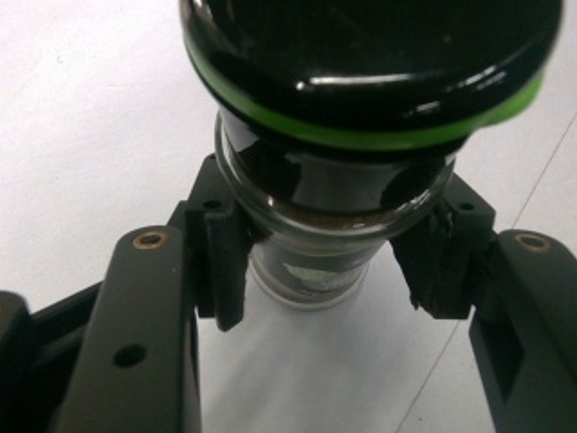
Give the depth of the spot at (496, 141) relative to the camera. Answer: Roughly 158 millimetres
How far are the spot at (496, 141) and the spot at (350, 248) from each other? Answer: Roughly 127 millimetres
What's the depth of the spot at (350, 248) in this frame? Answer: Roughly 61 millimetres
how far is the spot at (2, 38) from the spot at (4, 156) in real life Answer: Roughly 62 millimetres
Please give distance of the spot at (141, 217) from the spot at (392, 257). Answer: Roughly 91 millimetres
